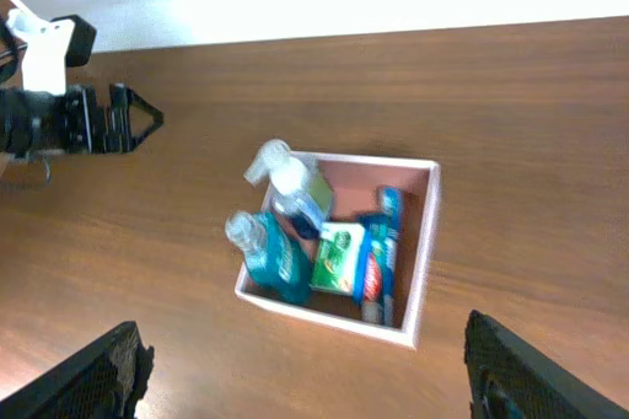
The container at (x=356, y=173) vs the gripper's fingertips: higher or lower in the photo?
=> Higher
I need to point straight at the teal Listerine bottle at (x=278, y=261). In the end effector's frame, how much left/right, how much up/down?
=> Left: 11 millimeters, down: 173 millimeters
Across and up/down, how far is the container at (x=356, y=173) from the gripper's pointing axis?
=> Right: 88 millimeters, down: 115 millimeters
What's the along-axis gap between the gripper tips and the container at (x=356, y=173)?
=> 409 millimeters
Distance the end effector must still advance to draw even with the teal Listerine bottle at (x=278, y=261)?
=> 294 millimeters
